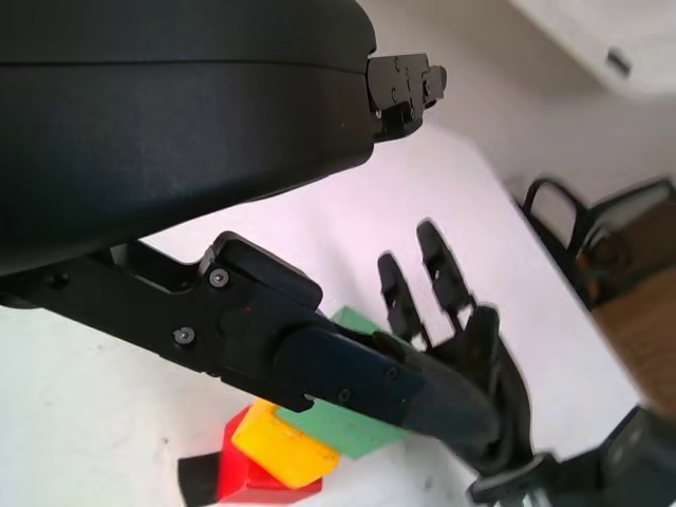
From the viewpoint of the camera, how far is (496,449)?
0.28 meters

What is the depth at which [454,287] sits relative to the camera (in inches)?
13.53

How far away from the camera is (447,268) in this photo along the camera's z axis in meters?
0.35

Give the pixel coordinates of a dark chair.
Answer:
(592, 226)

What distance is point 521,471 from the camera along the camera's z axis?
0.921 feet

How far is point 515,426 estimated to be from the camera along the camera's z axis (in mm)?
283
